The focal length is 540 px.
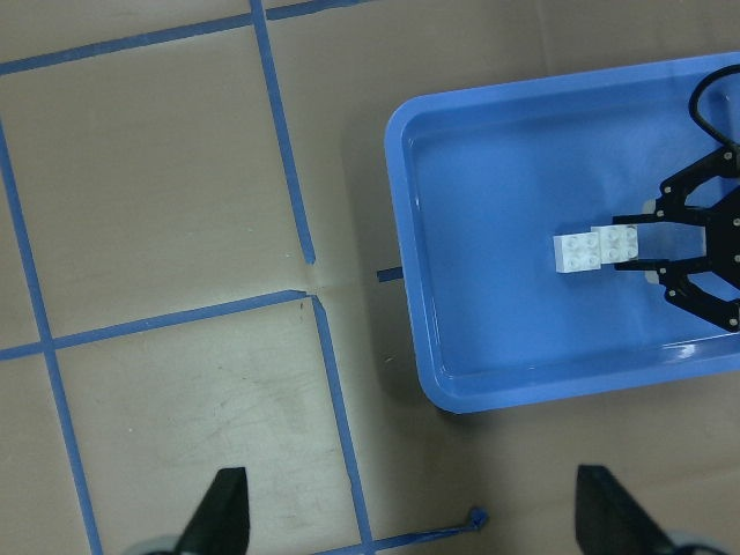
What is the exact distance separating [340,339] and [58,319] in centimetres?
24.8

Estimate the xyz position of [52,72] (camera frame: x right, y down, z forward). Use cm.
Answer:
(-27.6, -17.9, 46.0)

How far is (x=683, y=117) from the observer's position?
18.58 inches

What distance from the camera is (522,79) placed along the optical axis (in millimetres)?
470

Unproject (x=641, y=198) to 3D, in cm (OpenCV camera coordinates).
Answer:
(23.8, -7.2, 47.5)

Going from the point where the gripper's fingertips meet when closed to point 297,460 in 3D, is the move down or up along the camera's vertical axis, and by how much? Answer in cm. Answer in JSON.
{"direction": "down", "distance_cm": 10.5}

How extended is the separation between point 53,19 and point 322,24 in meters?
0.230

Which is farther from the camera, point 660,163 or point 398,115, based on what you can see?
point 660,163

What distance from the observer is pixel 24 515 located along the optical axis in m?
0.479

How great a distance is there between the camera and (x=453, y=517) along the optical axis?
48.8 centimetres

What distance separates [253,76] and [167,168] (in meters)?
0.109

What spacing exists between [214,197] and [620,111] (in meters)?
0.363

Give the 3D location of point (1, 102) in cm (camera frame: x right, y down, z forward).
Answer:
(-32.0, -15.3, 46.0)

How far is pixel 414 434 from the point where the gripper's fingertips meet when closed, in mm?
334

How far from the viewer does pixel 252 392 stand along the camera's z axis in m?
0.478

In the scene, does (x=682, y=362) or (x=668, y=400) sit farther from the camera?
(x=668, y=400)

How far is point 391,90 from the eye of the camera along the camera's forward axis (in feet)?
1.533

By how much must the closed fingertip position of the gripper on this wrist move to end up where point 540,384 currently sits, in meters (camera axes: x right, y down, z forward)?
(0.129, 0.031, 0.294)

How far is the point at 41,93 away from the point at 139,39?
9.6 centimetres

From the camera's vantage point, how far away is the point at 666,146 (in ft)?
1.553

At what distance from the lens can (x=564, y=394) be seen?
0.455 m

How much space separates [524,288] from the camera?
18.81 inches

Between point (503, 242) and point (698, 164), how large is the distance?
15.7cm

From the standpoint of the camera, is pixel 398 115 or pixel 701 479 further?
pixel 701 479

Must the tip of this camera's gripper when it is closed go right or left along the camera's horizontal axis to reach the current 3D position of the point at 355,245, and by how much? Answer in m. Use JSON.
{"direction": "left", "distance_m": 0.028}
